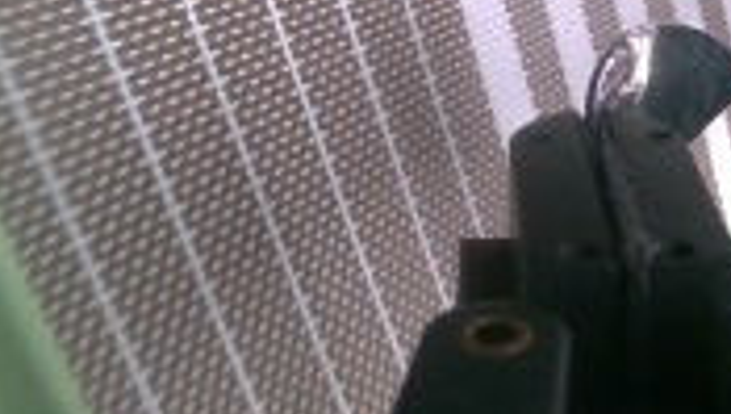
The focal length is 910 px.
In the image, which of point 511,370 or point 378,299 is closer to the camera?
point 511,370

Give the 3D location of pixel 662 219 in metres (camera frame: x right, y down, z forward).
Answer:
(0.029, 0.001, 0.086)

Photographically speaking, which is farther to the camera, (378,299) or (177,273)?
(378,299)

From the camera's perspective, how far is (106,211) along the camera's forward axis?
116 mm

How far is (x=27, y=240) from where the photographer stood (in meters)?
0.11

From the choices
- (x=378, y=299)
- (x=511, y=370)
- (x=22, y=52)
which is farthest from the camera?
(x=378, y=299)

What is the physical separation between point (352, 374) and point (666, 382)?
6.7 centimetres

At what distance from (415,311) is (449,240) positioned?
0.01 m

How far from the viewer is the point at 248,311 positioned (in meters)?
0.13

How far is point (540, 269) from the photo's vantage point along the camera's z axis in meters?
0.08

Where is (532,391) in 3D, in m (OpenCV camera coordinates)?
(0.012, 0.013, 0.066)

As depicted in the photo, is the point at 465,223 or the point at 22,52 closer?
the point at 22,52

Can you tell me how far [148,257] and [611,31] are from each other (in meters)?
0.11

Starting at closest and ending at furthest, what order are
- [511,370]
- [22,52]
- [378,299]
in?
[511,370] → [22,52] → [378,299]

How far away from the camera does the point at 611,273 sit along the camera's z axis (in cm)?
8.1

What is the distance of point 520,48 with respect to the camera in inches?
6.35

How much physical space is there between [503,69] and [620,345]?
0.09 m

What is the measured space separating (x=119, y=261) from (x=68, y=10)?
30mm

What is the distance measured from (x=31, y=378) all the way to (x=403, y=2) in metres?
0.07

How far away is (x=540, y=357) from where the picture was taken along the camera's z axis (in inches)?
2.73

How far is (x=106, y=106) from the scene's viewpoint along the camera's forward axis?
11.5 cm

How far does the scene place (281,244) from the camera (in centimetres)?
13.1

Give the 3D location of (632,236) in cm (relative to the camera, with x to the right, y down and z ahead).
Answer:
(2.5, 0.3, 8.3)
